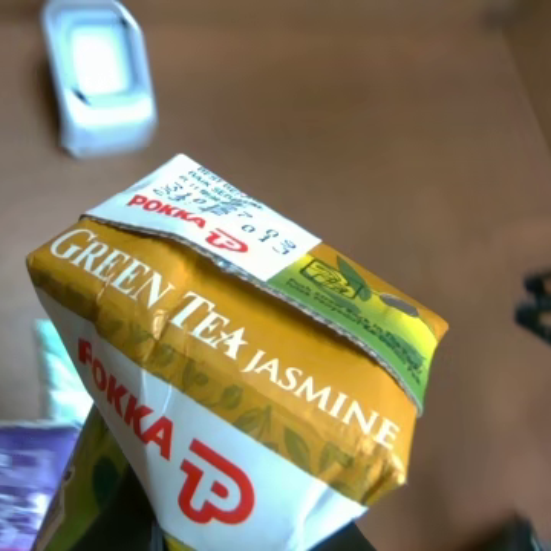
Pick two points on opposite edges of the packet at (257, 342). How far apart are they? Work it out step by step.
Physical size: about 5.2 cm
Edge pixels: (112, 433), (371, 272)
Size in the image = sqrt((371 - 112)^2 + (433 - 272)^2) = 305 px
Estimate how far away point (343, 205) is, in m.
0.667
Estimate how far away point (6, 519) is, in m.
0.372
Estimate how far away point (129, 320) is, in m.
0.072
